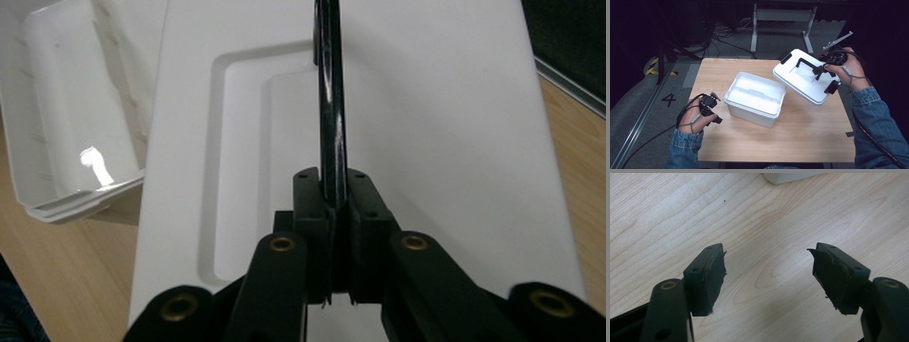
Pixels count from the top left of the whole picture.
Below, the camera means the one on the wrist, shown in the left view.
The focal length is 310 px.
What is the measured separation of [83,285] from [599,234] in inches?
21.00

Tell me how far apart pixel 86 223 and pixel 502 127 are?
0.408m

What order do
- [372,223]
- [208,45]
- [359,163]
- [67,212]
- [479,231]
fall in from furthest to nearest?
[67,212] > [208,45] > [359,163] > [479,231] > [372,223]

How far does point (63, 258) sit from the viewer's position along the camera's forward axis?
0.344 m

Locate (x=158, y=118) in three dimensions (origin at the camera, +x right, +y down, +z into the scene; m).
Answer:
(-0.072, -0.026, 0.155)

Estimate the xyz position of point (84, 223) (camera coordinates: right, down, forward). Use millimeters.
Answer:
(-249, 60, 353)

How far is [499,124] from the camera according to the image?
0.355 feet

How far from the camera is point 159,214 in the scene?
0.136 meters

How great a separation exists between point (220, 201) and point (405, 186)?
7.9 centimetres

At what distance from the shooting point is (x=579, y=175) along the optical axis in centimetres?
32.1

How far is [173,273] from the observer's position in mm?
124

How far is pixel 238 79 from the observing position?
0.159 m

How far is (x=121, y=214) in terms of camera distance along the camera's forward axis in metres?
0.279

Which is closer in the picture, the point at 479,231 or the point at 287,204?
the point at 479,231

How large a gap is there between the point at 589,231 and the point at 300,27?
350mm

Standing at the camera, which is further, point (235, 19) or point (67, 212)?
point (67, 212)

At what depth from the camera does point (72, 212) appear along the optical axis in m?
0.225

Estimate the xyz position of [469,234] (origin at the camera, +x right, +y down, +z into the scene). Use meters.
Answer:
(0.054, 0.021, 0.099)

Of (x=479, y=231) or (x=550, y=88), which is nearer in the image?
(x=479, y=231)

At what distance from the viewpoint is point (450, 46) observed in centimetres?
12.5

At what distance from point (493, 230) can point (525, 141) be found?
0.032 meters

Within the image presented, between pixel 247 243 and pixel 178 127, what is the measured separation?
67 millimetres

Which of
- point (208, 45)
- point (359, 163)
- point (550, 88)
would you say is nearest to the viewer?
point (359, 163)
